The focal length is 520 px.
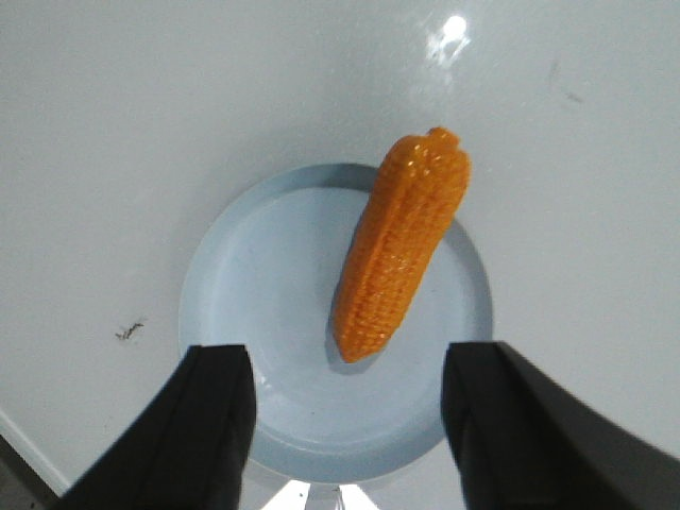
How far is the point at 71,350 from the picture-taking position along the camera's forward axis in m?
0.32

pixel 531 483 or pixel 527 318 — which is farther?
pixel 527 318

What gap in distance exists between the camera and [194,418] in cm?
8.7

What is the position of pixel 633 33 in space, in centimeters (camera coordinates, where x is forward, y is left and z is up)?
(33.5, -18.8, 13.3)

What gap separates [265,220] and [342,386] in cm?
11.2

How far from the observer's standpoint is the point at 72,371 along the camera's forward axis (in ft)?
1.05

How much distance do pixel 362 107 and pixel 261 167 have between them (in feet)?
0.24

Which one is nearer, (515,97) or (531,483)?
(531,483)

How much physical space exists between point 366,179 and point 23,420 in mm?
254

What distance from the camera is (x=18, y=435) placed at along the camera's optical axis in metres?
0.32

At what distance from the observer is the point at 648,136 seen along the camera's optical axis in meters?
0.33

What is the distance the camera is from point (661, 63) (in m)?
0.33

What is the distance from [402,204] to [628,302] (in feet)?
0.55

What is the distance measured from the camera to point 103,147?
0.33m

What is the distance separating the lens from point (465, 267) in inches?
12.71

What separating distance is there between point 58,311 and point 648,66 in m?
0.40

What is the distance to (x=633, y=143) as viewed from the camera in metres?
0.33

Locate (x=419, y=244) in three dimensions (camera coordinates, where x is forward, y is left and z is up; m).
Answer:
(0.270, -0.043, -0.001)

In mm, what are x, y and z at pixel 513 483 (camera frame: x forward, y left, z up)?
(75, -25, -34)

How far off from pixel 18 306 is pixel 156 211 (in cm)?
10.2
